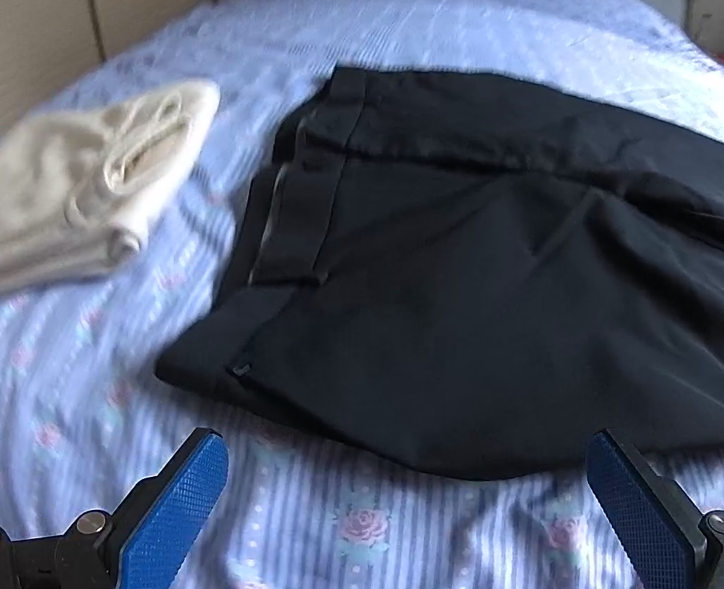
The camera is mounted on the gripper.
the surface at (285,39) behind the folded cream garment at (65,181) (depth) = 12.5 inches
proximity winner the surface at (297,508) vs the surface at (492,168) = the surface at (297,508)
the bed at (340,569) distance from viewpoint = 7.3 inches
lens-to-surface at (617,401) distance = 7.7 inches
